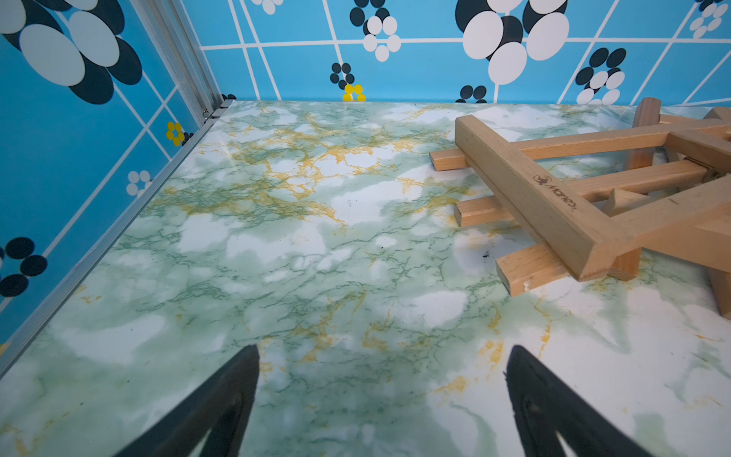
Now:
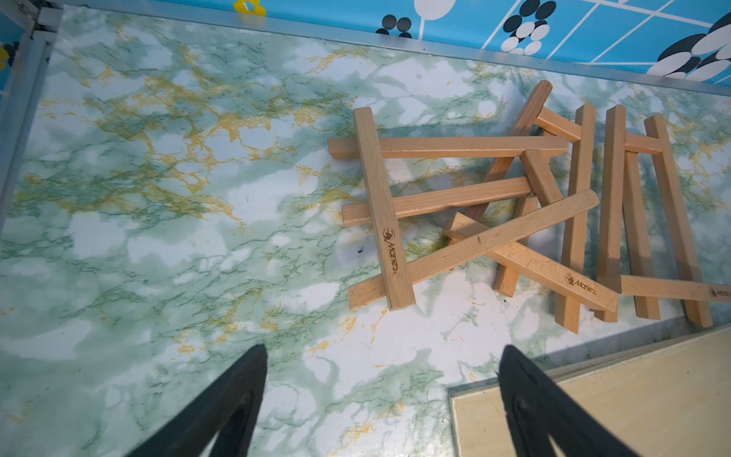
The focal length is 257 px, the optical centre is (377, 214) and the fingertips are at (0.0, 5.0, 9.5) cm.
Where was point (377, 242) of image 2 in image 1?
[528, 196]
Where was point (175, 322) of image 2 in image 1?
[256, 327]
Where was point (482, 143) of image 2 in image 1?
[609, 134]
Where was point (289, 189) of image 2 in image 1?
[393, 196]
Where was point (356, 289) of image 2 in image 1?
[509, 259]
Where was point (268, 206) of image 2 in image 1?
[371, 210]
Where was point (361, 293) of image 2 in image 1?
[519, 263]
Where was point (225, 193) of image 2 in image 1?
[328, 199]
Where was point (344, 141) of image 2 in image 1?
[448, 151]
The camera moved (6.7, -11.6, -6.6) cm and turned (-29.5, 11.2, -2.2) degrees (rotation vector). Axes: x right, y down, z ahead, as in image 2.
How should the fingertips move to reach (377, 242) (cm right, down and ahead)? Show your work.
In image 1: (528, 196)
Lens distortion: small
Without the rotation = (528, 196) rotated by (29.5, -11.2, 2.2) degrees = (489, 59)
Disparity in y = 59 - 242 = -183 px
Pixels from centre = 59 - 214 = -155 px
Depth = (focal length * move down - pixels from centre * move ahead) / disparity = (257 * (-11.6) - (-155) * (-6.6)) / (-183) = (-2981.2 - 1023) / (-183) = -4004.2 / (-183) = 21.9 cm
Right of the camera ≈ 0.0 cm
Down from the camera ≈ 2.2 cm
From the fingertips = (right, down, depth) - fingertips = (0.0, 2.2, 21.9) - (0.0, 5.0, 9.5) = (0.0, -2.8, 12.4) cm
Between the fingers? no
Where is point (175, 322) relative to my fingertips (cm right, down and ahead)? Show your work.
In image 1: (256, 327)
Lens distortion: small
Without the rotation = (256, 327) rotated by (29.5, -11.2, 2.2) degrees = (199, 186)
Disparity in y = 186 - 322 = -136 px
Pixels from centre = 186 - 214 = -28 px
Depth = (focal length * move down - pixels from centre * move ahead) / disparity = (257 * (-11.6) - (-28) * (-6.6)) / (-136) = (-2981.2 - 184.8) / (-136) = -3166 / (-136) = 23.3 cm
Right of the camera ≈ -18.4 cm
Down from the camera ≈ 9.2 cm
From the fingertips = (right, down, depth) - fingertips = (-18.4, 9.2, 23.3) - (0.0, 5.0, 9.5) = (-18.4, 4.2, 13.8) cm
Between the fingers? no
